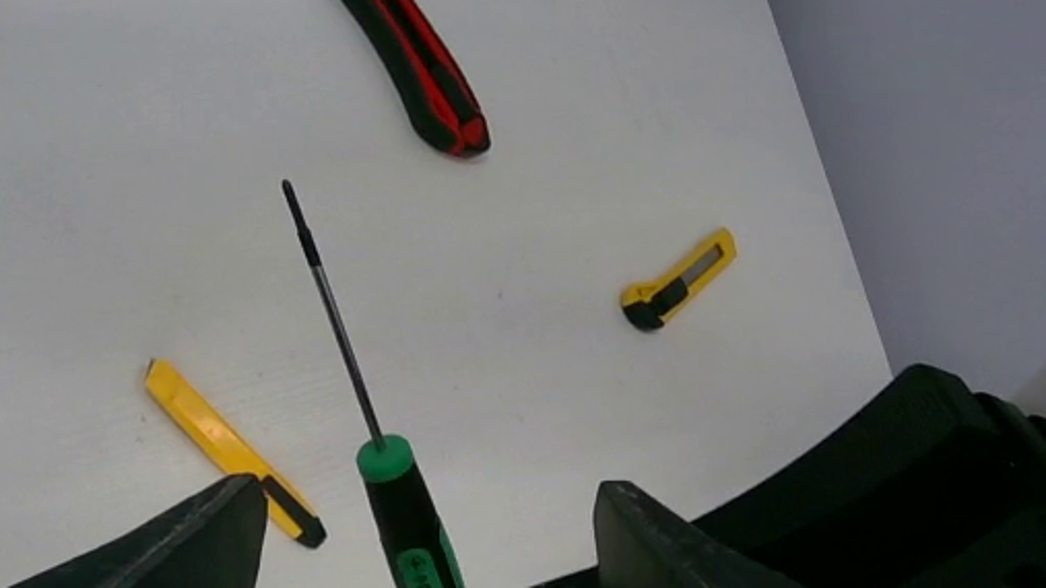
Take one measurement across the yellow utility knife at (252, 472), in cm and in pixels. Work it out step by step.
True size ≈ 10.0 cm
Endpoints: (148, 369), (321, 541)
Size in the image = √((321 − 148)² + (541 − 369)²) = 244 px
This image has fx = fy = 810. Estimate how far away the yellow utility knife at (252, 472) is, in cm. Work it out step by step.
Distance = focal length × true size / size in the image = 810 × 10.0 / 244 = 33.2 cm
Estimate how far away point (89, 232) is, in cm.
32.1
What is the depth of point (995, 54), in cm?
60.6
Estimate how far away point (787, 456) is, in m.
0.552
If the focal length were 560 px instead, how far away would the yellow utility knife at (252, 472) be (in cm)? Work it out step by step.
Distance = focal length × true size / size in the image = 560 × 10.0 / 244 = 23.0 cm
